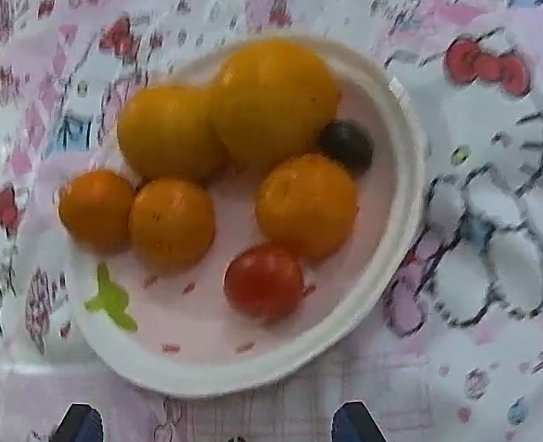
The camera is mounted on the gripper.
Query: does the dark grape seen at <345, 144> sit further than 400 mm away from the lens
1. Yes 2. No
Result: 2
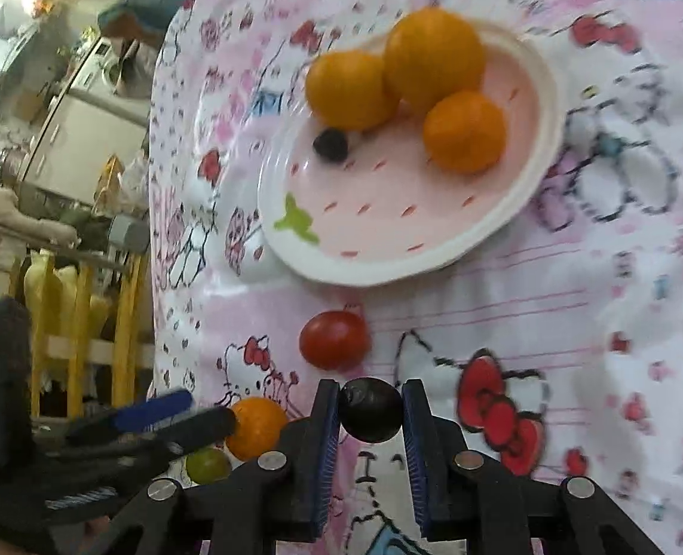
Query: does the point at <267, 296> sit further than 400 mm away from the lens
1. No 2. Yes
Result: 1
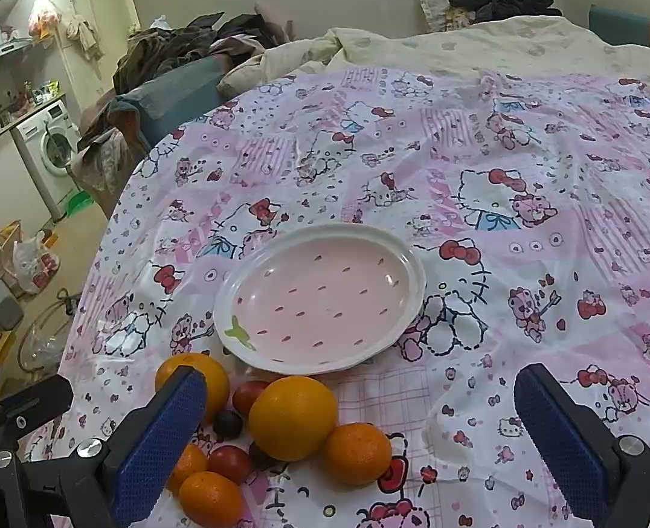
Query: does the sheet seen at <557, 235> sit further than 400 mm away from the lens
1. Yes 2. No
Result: 2
